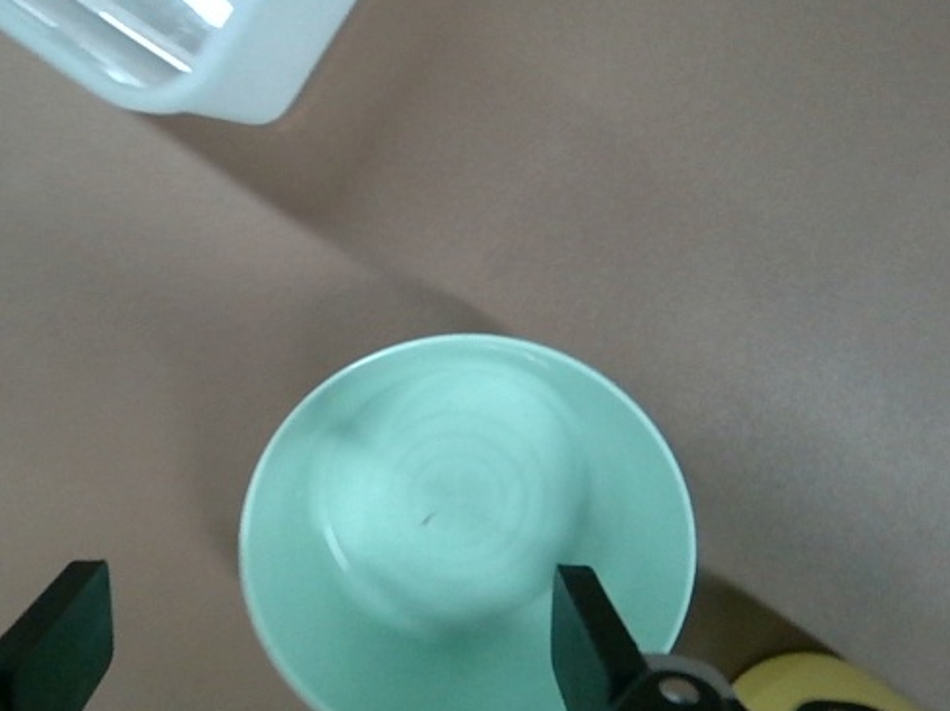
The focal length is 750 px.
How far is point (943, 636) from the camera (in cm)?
23.8
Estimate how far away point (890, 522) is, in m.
0.23
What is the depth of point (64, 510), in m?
0.25
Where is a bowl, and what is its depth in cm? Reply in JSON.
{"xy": [458, 531], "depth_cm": 24.3}
